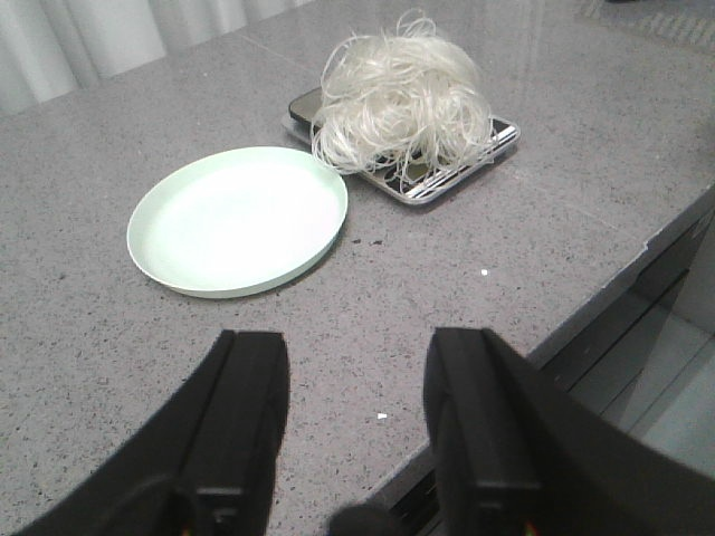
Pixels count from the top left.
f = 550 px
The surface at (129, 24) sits 71.4 centimeters from the camera.
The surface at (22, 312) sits 42.3 centimeters from the camera.
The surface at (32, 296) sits 43.4 centimeters from the camera.
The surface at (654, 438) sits 109.4 centimeters from the camera.
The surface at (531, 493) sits 7.7 centimeters from the camera.
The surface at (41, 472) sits 32.5 centimeters from the camera.
